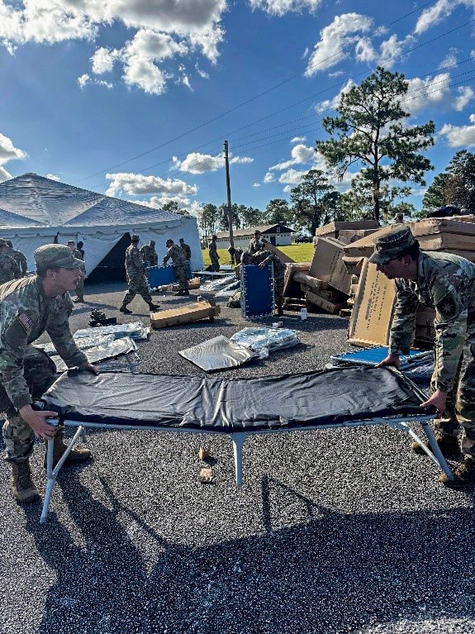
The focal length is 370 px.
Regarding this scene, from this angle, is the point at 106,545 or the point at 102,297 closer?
the point at 106,545

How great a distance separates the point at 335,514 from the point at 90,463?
2104 millimetres

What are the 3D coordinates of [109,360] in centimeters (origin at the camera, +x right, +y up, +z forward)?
(-193, -66, 557)

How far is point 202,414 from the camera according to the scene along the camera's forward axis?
258 cm

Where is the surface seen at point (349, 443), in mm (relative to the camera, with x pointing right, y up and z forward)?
(993, -1125, 3293)

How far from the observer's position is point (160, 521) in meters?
2.48

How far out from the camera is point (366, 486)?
2.71m

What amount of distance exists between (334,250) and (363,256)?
1380 mm

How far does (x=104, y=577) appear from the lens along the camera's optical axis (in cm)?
207

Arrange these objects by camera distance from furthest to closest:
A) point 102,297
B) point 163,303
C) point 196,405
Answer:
point 102,297, point 163,303, point 196,405

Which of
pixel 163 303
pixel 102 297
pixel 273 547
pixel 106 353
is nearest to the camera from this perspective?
pixel 273 547

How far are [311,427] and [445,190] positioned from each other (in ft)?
174

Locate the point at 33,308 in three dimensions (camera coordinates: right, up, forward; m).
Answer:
(-1.38, 0.06, 2.50)

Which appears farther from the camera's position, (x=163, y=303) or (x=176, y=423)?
(x=163, y=303)

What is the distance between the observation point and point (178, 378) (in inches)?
134

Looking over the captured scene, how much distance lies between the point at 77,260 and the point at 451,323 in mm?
2569

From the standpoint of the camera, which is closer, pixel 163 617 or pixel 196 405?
pixel 163 617

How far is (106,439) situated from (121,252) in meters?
19.4

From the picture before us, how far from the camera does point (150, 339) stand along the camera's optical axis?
7.36m

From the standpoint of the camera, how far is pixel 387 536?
2.24 meters

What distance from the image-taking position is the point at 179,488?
2.83 m

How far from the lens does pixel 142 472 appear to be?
3070 mm

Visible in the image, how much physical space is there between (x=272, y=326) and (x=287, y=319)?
0.72 m
